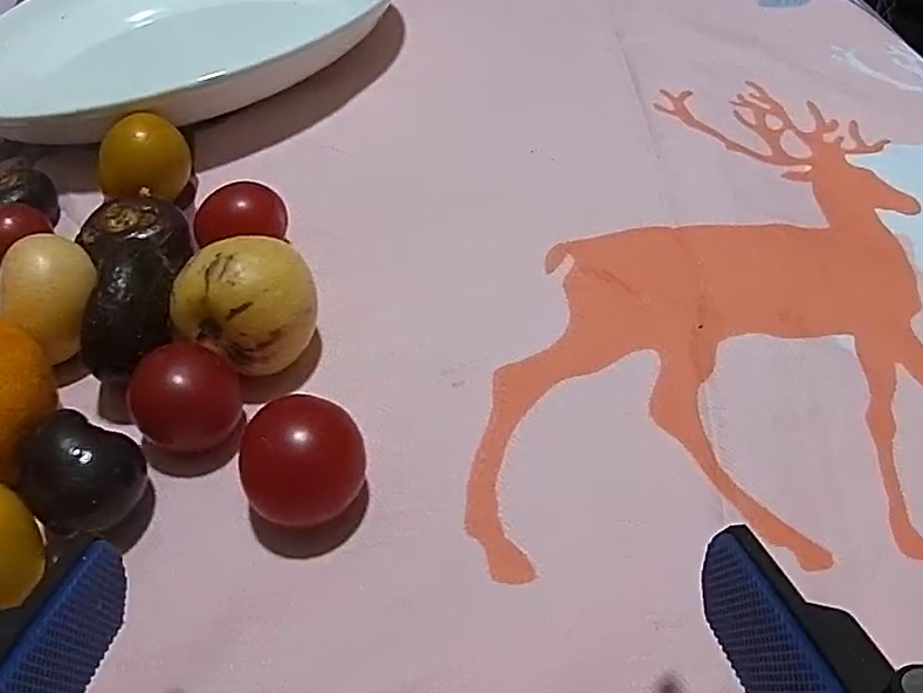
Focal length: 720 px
### Rotating the picture 90 degrees counterclockwise, which would sit farther right, the red tomato at pixel x=298, y=457 or the glossy red fruit at pixel x=240, y=208?
(A) the red tomato (B) the glossy red fruit
A

### Suppose the image were accidentally flipped top-to-bottom. On which side of centre would the glossy red fruit at pixel x=240, y=208 then be, left or right?
(A) right (B) left
B

### Which side of the photo, top or bottom, should a crop start from so that the red tomato at pixel x=298, y=457 disappears before the glossy red fruit at pixel x=240, y=208?
(A) bottom (B) top
A

### Which way should I slide the picture under the crop box to centre the red tomato at pixel x=298, y=457, right or left?
(A) right (B) left
A

